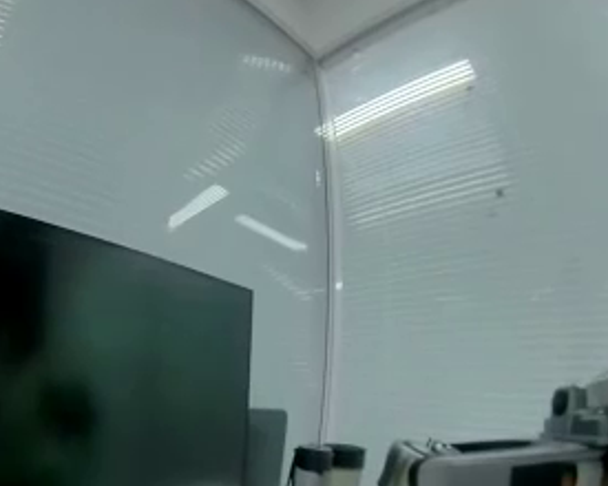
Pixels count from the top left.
<question>closer one? the point at (93, 261) / the point at (445, 202)</question>
<answer>point at (93, 261)</answer>
<question>For this image, determine the depth of the point at (231, 85). Measure in centimetres.</question>
<answer>95.9</answer>
<question>How much is the distance from the point at (233, 414) to the point at (321, 100) in centimetres?</question>
<answer>123.9</answer>
<question>Taking depth into account, what's the distance between the point at (445, 202) and the point at (231, 85) in centimetres?</question>
<answer>65.3</answer>
